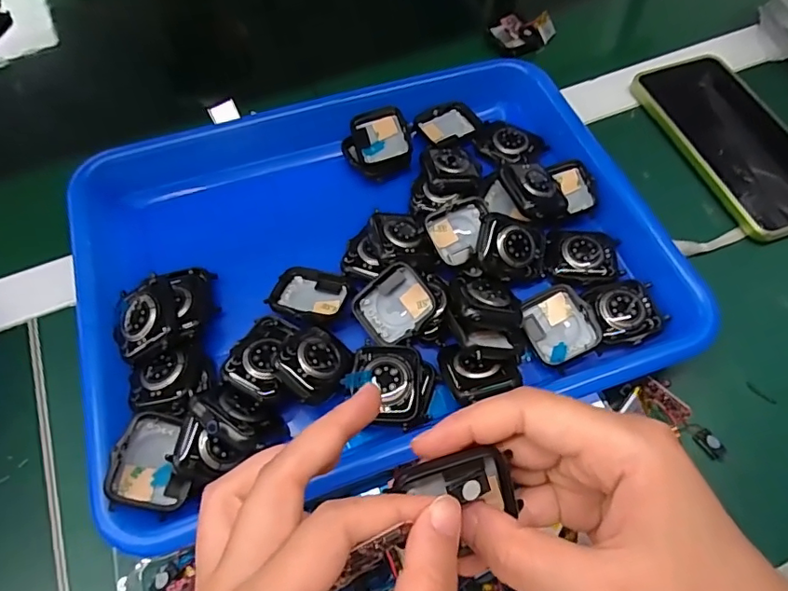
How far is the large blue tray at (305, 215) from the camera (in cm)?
32.3
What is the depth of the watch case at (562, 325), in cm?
29.1
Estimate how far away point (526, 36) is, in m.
0.42
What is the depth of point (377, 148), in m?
0.34
